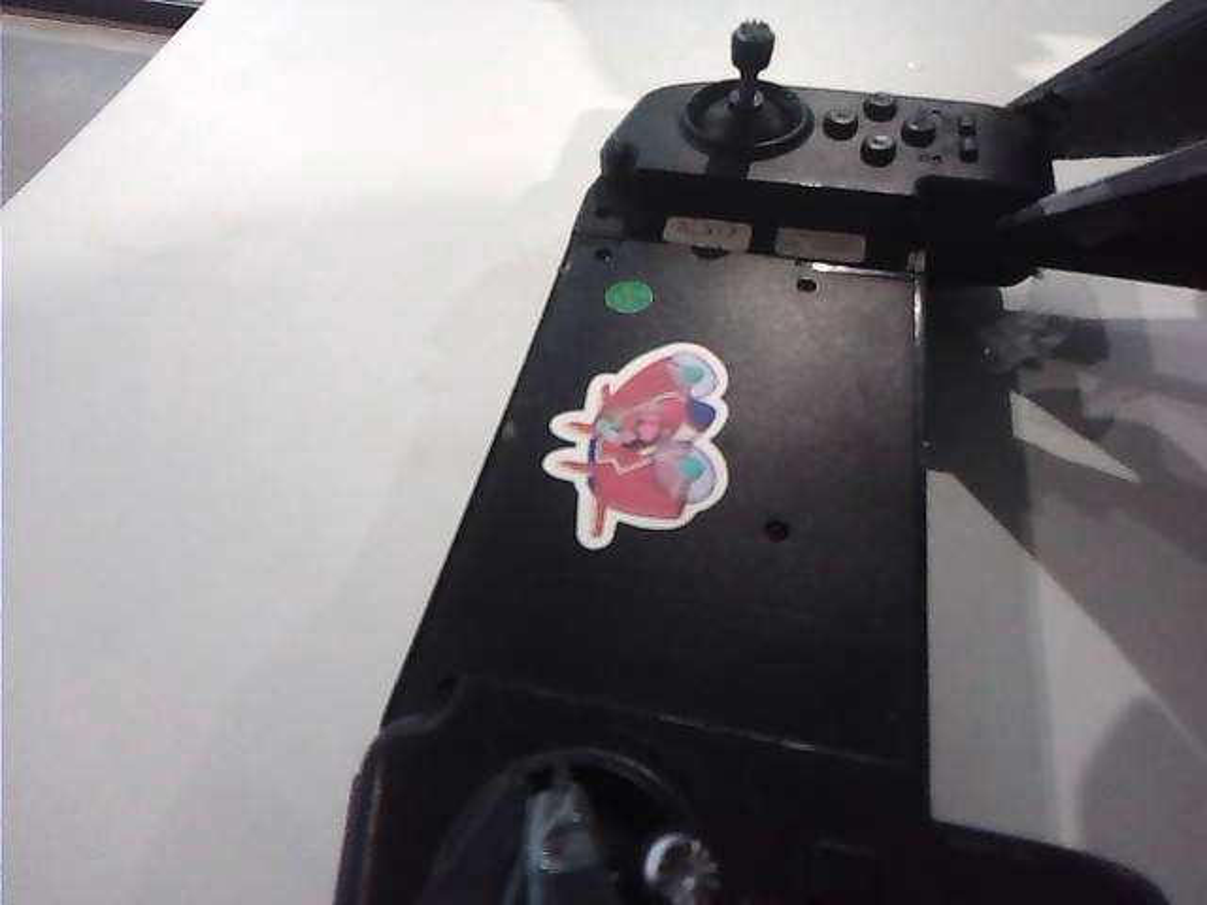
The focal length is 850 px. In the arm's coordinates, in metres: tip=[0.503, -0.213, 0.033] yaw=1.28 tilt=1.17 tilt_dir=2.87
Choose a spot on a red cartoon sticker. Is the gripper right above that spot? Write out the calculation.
Red cartoon sticker: pixel (644, 466)
Going straight down, the gripper lands: below the image
Offset right in the image ≈ 0.012 m
Offset up in the image ≈ 0.069 m
Image right, in the arm's axes = (cos(yaw), sin(yaw)) = (cos(1.28), sin(1.28)) = (0.287, 0.958)
Image up, in the arm's axes = (-sin(yaw), cos(yaw)) = (-0.958, 0.287)
Move = offset right × image right + offset up × image up = 0.012 × (0.287, 0.958) + 0.069 × (-0.958, 0.287) = (-0.063, 0.031) m
Goal = tip + move = (0.503, -0.213) + (-0.063, 0.031) = (0.440, -0.182) m
Distance to move = √((-0.063)² + 0.031²) = 0.070 m
Lined up (within 0.02 m)? 0.070 ≥ 0.02, so no
